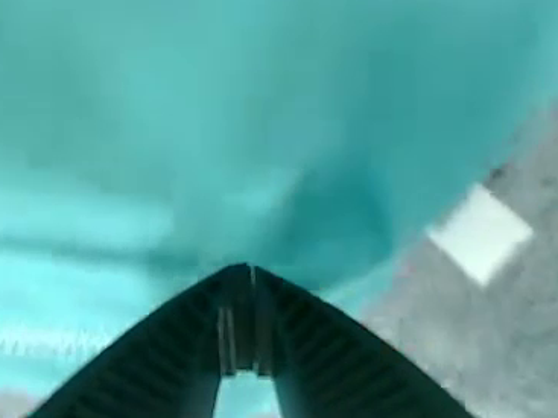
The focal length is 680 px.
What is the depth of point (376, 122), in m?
0.127
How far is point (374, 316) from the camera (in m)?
0.167
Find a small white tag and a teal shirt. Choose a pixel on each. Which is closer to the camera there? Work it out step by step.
Small white tag: pixel (478, 233), depth ~ 15.6 cm
Teal shirt: pixel (190, 2), depth ~ 10.7 cm
Compare the depths: 10.7 < 15.6
Closer: teal shirt
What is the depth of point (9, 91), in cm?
11.1
